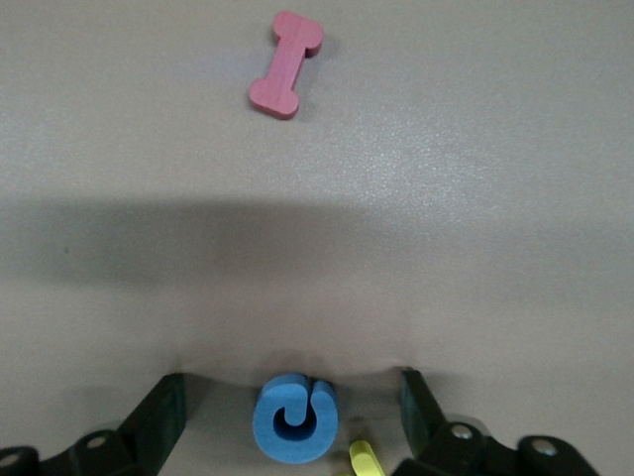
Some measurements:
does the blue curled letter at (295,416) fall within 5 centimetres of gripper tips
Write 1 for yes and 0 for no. 1
